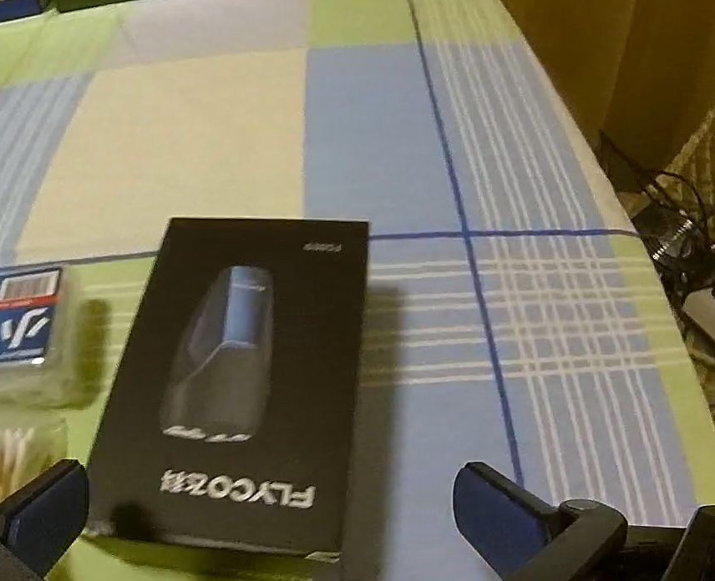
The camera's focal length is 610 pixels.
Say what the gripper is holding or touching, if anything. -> The gripper's fingers are open and it doesn't appear to be holding anything.
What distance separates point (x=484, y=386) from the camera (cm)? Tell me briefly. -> Looks like 25.1 cm.
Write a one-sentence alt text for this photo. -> A black FLYCO box lies on a blue, green and cream checked cloth, with clear packages to its left and gripper fingers at the bottom edge.
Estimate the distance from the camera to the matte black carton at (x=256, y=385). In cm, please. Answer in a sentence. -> It's about 19.6 cm away.
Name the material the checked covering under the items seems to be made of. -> Woven fabric, probably cotton
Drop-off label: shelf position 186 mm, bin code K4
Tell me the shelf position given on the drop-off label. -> The shelf position on the label is 186 mm.
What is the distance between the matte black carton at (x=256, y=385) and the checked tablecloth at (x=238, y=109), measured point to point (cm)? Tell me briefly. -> Roughly 22.3 cm in a straight line.
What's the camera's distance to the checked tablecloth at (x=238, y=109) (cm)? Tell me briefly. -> Approximately 36.6 cm.
